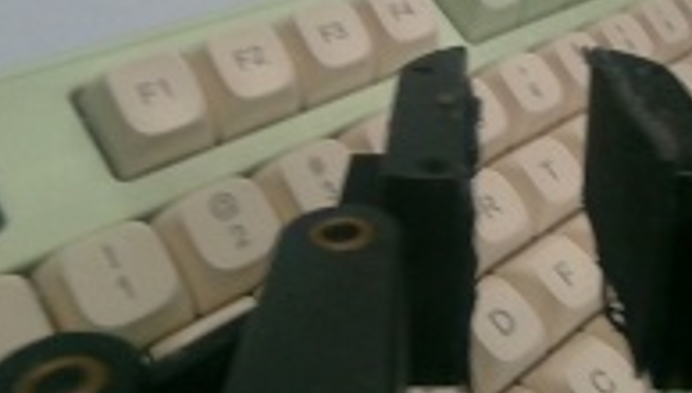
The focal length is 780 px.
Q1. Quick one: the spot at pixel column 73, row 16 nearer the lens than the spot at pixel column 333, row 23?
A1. No

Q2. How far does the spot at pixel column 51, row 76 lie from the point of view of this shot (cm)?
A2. 14.1

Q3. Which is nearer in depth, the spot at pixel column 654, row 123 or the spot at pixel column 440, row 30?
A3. spot at pixel column 654, row 123

